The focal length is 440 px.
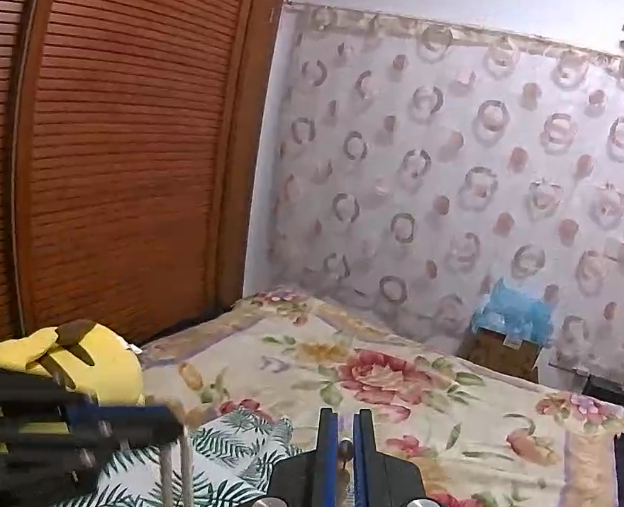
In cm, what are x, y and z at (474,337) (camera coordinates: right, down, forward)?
(72.5, 36.7, 183.7)

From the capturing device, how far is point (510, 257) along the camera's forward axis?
1.93 metres

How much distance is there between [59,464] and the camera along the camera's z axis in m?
0.14

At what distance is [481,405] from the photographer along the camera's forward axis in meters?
1.13

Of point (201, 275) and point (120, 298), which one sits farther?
point (201, 275)

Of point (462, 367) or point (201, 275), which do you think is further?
point (201, 275)

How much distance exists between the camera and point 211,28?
1.18 metres

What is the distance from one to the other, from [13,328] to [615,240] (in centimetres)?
224.7

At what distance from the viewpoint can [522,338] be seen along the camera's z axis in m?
1.76

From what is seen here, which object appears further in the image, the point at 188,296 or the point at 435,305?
the point at 435,305

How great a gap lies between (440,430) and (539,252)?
1.22 m

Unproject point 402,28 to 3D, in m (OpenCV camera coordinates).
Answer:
(0.428, -1.156, 1.978)

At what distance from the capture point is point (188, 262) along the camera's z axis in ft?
4.50

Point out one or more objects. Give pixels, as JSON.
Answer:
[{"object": "necklace", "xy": [346, 453]}]

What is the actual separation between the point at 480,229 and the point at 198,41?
1486 millimetres

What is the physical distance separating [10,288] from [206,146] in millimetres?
726

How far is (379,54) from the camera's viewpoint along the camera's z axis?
2.05m

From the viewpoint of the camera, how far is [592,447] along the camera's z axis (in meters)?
0.94
